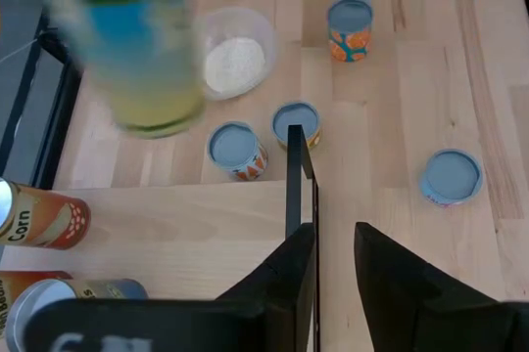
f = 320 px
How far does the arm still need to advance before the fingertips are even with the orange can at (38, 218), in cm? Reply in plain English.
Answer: Measured along the approach axis, the fingertips are short of the orange can at (38, 218) by 20.0 cm.
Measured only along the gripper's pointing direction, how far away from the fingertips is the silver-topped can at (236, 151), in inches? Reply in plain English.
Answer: Projected onto the approach axis, the distance from the fingertips to the silver-topped can at (236, 151) comes to 11.2 in.
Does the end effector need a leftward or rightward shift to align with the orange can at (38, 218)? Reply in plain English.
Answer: Aligning the TCP with the orange can at (38, 218) requires a shift to the left.
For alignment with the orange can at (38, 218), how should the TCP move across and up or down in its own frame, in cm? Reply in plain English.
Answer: The alignment correction needed for the orange can at (38, 218) in the tool frame is 29.1 cm to the left and 9.7 cm down.
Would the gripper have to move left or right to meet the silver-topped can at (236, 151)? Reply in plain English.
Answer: In the photo, the silver-topped can at (236, 151) is found to the left of the gripper.
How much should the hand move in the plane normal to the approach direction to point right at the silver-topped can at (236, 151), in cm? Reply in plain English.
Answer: In the gripper's frame, pointing the fingers straight at the silver-topped can at (236, 151) calls for a shift of 9.4 cm to the left and 4.6 cm down.
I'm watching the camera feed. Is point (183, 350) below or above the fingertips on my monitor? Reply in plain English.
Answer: Point (183, 350) appears below the fingertips in the picture.
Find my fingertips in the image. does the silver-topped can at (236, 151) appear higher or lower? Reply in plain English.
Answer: In the image, the silver-topped can at (236, 151) appears higher than the fingertips.
